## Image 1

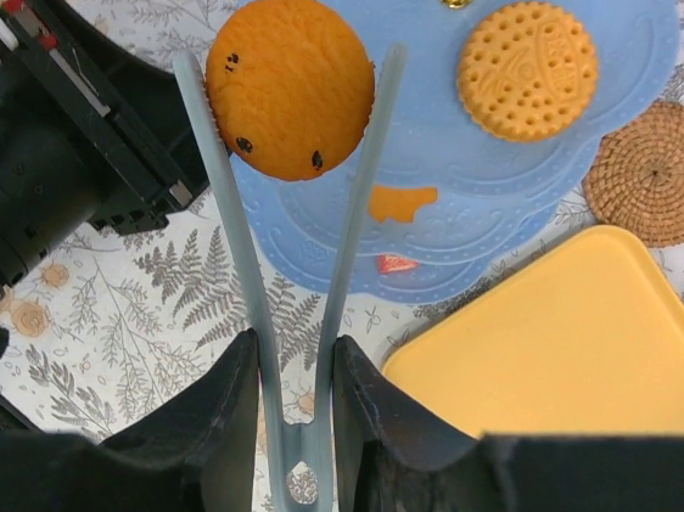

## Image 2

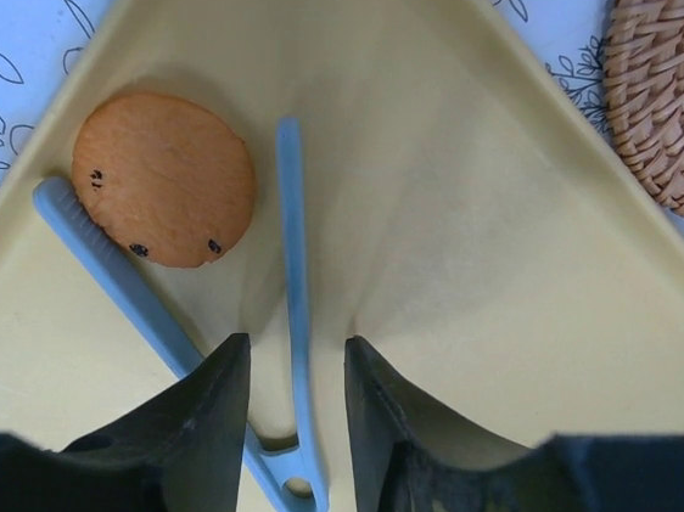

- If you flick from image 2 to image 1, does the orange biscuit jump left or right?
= right
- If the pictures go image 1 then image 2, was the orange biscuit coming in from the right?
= yes
